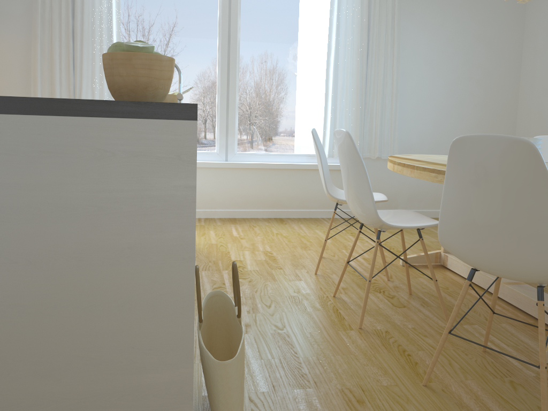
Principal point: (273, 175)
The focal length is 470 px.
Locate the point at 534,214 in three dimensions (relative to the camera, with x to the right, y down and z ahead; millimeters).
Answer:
(751, 112, 1367)

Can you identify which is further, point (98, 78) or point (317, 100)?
point (317, 100)

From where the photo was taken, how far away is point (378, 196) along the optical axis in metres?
3.10

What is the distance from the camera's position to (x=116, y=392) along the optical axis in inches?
45.3

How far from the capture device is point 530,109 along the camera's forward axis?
4.84 metres

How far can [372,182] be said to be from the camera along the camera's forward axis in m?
4.84

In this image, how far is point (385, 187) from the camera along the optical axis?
192 inches

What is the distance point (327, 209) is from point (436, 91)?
164 centimetres

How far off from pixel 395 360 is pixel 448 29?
12.8 ft

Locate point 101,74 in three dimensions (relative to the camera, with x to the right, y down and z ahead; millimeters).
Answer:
(-1524, -894, 4194)

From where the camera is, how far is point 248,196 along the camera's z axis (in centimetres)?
464

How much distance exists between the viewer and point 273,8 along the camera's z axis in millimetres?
4573

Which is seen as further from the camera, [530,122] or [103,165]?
[530,122]

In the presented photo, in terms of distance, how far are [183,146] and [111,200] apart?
0.21m

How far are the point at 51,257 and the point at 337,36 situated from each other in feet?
13.0

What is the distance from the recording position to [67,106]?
1.06m

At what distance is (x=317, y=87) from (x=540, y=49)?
225 cm

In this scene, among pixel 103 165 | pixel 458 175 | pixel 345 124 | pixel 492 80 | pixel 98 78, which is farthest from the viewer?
pixel 492 80

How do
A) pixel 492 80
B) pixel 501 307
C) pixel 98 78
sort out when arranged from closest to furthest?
pixel 501 307
pixel 98 78
pixel 492 80

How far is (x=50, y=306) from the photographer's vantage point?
43.4 inches

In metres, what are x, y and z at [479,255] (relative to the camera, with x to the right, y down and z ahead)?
(0.67, 0.26, 1.54)

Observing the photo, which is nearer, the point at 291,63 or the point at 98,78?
the point at 98,78

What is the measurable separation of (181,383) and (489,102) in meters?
4.71
